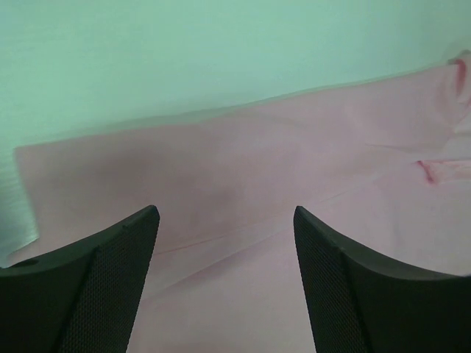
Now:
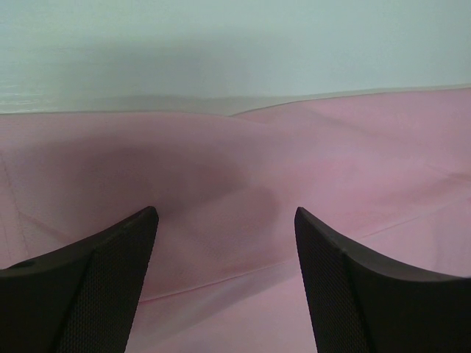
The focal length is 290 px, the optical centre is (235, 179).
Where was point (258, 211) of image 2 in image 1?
[227, 189]
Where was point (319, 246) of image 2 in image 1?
on the gripper
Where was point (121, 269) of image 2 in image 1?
on the gripper
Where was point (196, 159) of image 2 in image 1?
[176, 155]
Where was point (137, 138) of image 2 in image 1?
[134, 145]
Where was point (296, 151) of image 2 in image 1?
[250, 143]
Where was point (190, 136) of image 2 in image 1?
[170, 140]
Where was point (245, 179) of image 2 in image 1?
[214, 166]
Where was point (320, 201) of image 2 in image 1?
[275, 178]
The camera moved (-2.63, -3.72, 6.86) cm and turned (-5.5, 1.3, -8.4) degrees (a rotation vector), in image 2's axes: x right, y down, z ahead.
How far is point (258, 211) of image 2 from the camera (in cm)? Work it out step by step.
Match in image 1: (227, 189)
Lens distortion: small
Corrected for the turn = (227, 189) rotated by (5.5, -1.3, 8.4) degrees = (221, 159)
Disparity in y = 159 - 211 = -52 px
Pixels from centre = 159 - 179 = -20 px
Depth = (focal length · move down - pixels from centre · move ahead) / disparity = (290 · (-3.72) - (-20) · 6.86) / (-52) = (-1078.8 - (-137.2)) / (-52) = -941.6 / (-52) = 18.1 cm
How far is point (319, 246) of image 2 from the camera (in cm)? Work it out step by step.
Match in image 1: it moves with the camera, so can't triangulate
Estimated depth ≈ 10.5 cm
